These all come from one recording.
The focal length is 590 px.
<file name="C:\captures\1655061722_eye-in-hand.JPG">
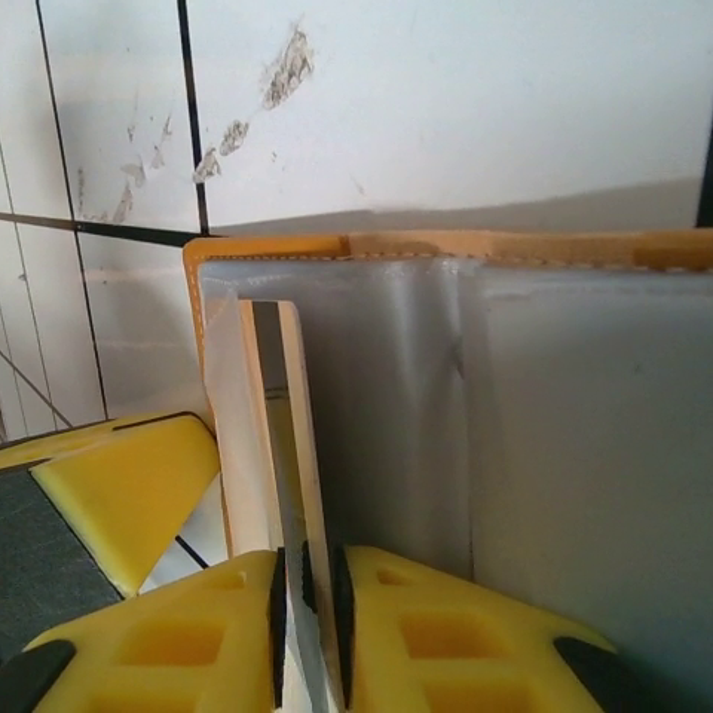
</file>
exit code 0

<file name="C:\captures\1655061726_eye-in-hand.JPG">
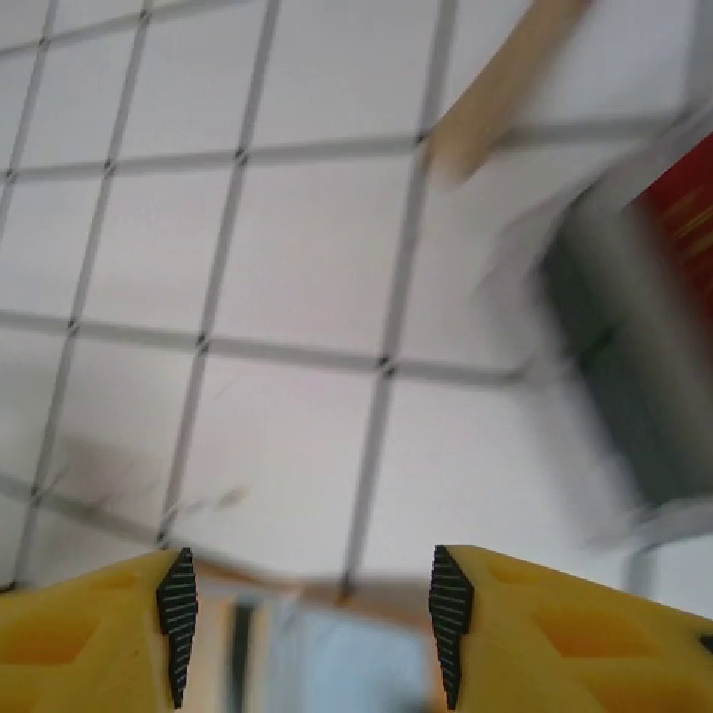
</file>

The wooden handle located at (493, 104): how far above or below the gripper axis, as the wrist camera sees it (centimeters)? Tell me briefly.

6.2 centimeters up in the wrist view.

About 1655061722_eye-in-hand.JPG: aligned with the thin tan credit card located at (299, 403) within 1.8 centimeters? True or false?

false

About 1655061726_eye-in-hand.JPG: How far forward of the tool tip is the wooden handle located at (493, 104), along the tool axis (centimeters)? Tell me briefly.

15.7 centimeters forward.

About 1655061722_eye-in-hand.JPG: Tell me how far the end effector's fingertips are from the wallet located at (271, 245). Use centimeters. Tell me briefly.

My estimate: 5.7 centimeters.

